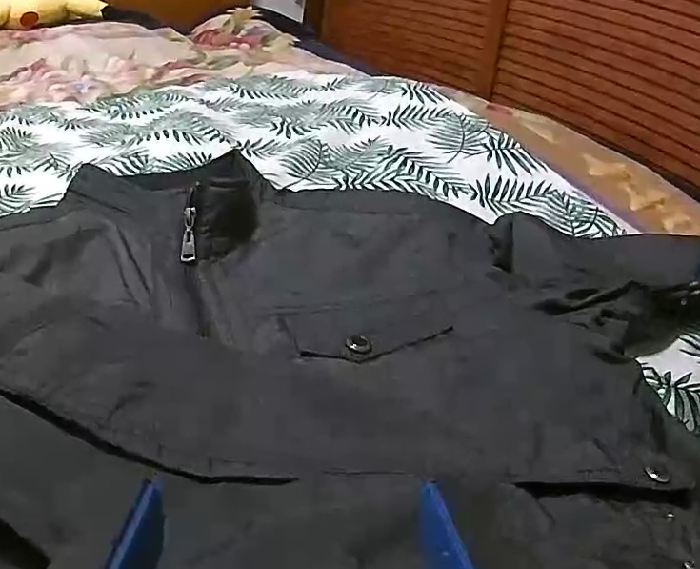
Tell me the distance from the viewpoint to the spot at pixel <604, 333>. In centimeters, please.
I'd estimate 37.1 centimeters.
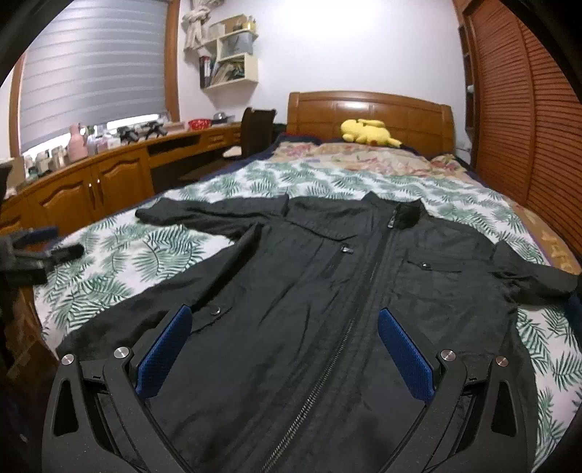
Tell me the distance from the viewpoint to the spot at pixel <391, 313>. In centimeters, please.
I'd estimate 9.8 centimeters.
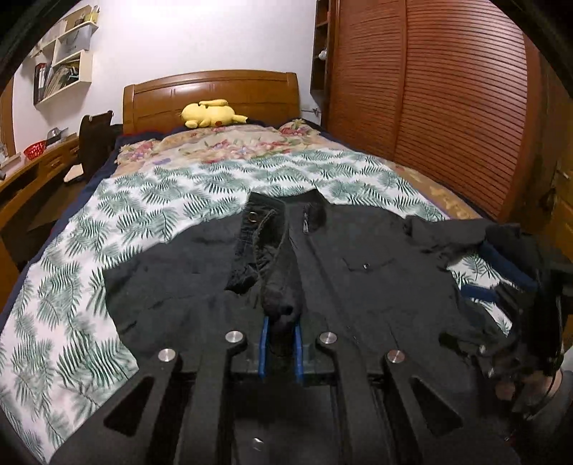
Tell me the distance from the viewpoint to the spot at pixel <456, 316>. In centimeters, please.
I'd estimate 26.8 centimeters.
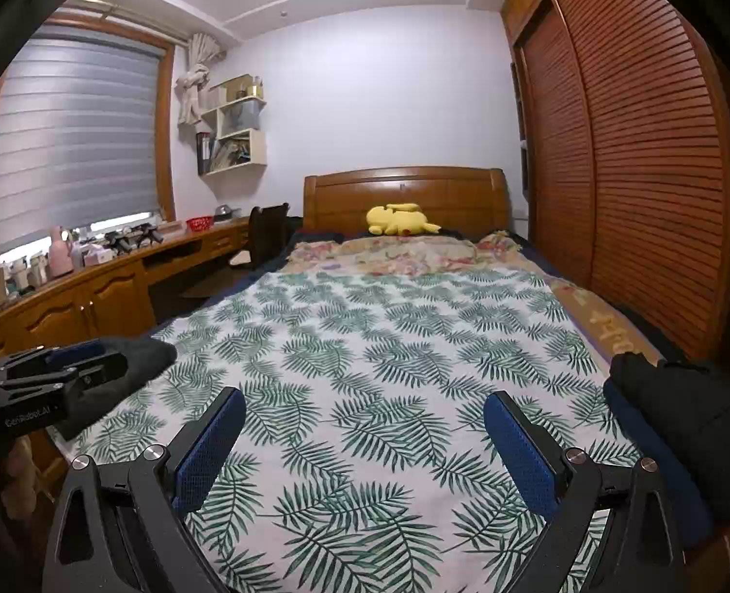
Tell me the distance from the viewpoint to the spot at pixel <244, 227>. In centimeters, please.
I'd estimate 209.5 centimeters.
